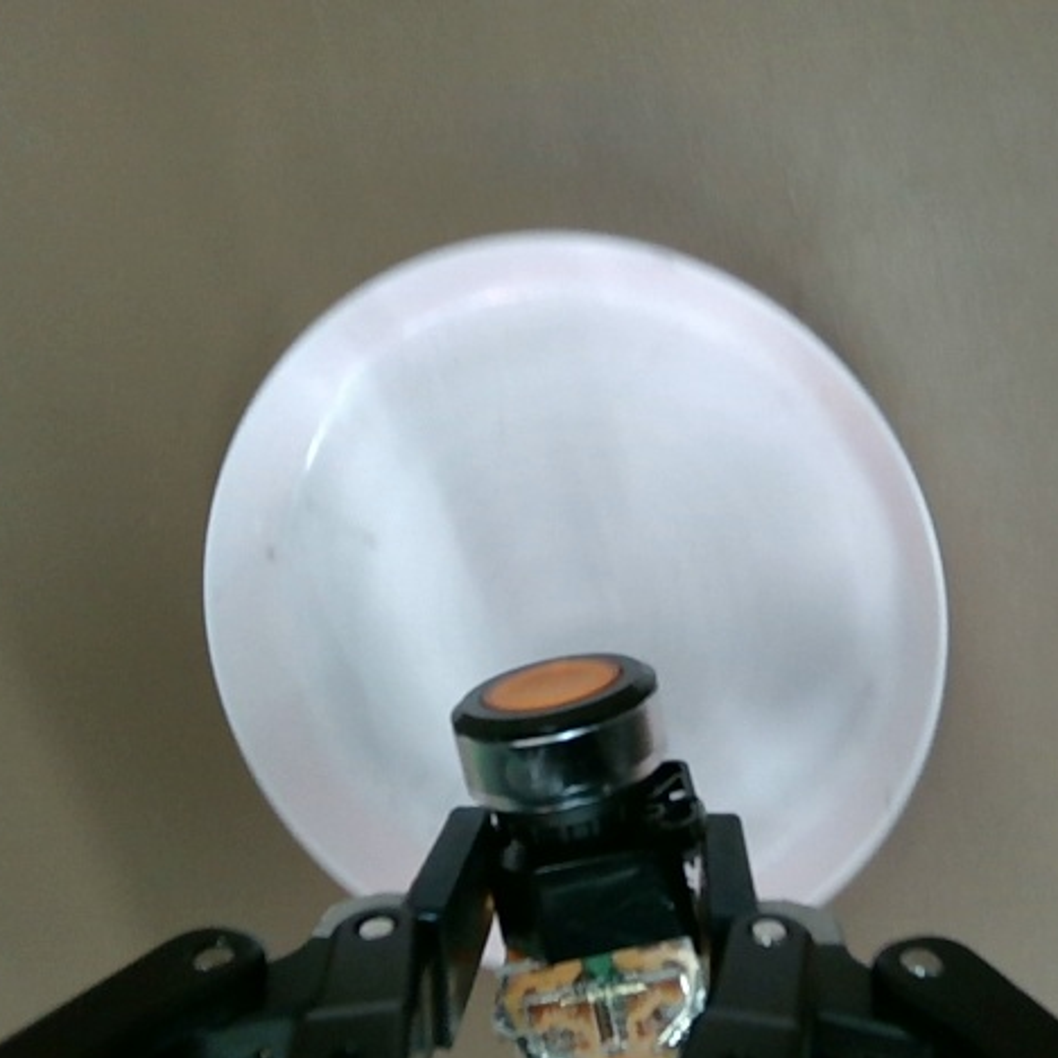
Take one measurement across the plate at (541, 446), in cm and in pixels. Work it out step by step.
Actual size: about 18.3 cm
Opposite edges: (207, 558), (939, 573)
Size in pixels = sqrt((939 - 207)^2 + (573 - 558)^2) = 732 px
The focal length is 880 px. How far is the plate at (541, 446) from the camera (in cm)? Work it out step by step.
Depth = focal length * actual size / size in pixels = 880 * 18.3 / 732 = 22.0 cm
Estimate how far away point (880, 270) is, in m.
0.202
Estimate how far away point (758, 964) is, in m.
0.110
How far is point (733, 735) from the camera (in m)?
0.220
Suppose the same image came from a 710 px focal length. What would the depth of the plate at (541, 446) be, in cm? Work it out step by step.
Depth = focal length * actual size / size in pixels = 710 * 18.3 / 732 = 17.8 cm
